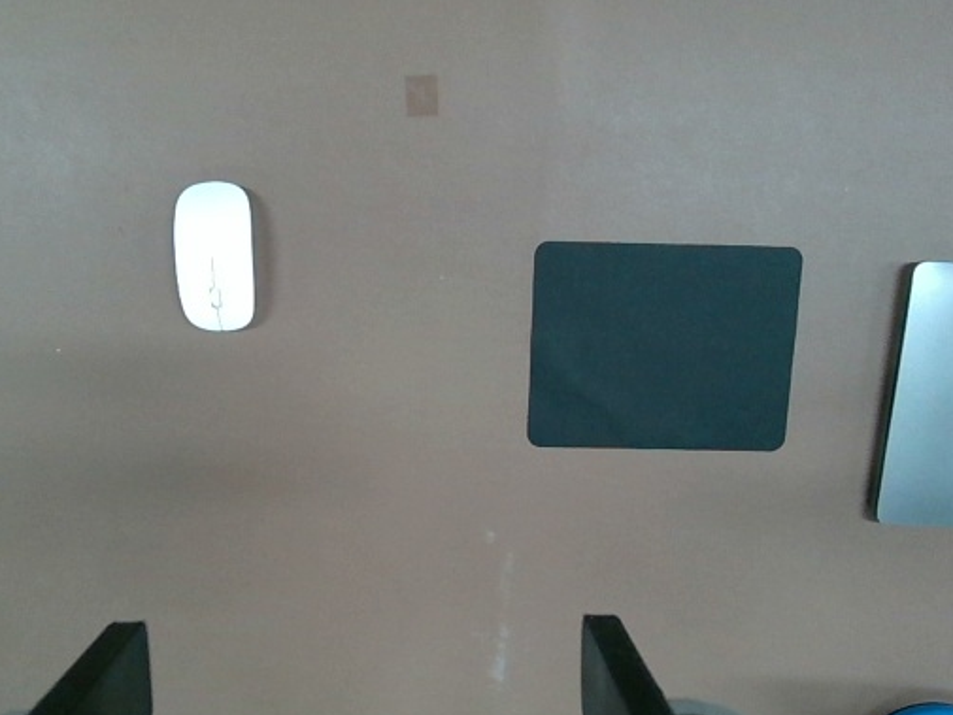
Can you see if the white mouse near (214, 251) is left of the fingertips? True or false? True
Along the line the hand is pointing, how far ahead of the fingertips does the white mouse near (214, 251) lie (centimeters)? 40.4 cm
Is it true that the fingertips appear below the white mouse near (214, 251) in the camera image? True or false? True
